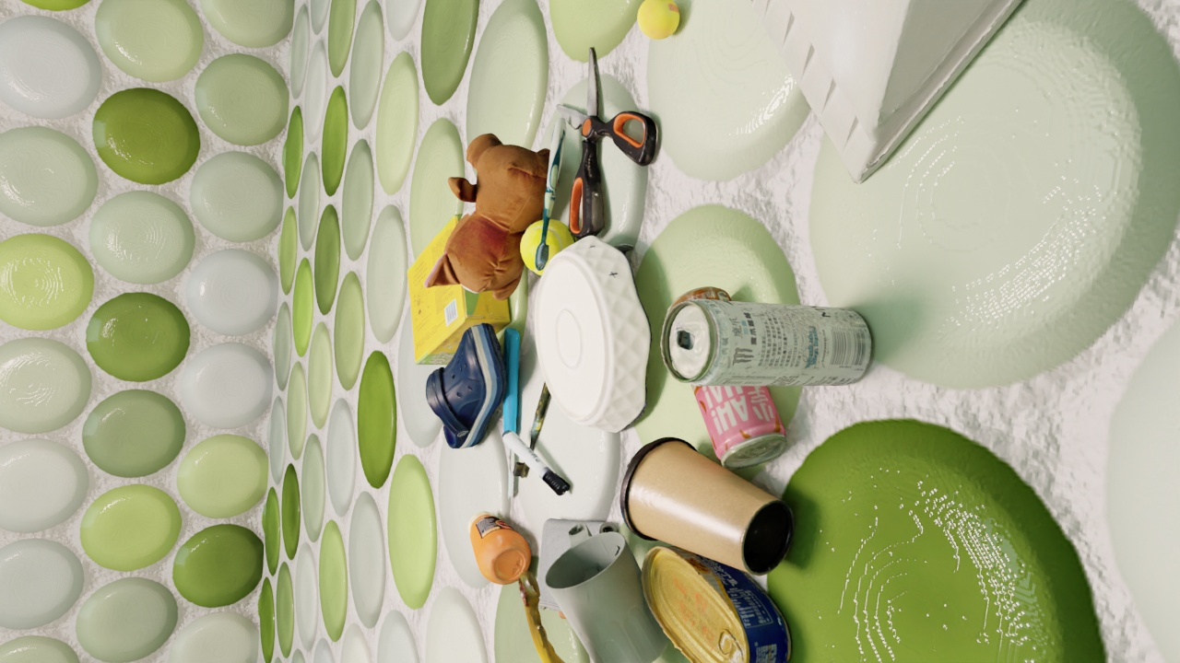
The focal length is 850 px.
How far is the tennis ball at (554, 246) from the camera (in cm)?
96.8
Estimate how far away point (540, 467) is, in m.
1.00
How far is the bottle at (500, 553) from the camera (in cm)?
109.2
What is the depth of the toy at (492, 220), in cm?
101.5
